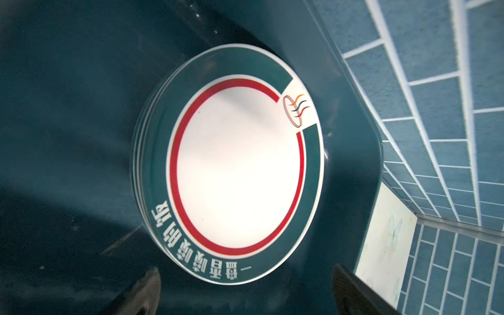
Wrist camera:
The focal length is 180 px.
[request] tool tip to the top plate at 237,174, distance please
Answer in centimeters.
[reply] Approximately 7.9 centimetres
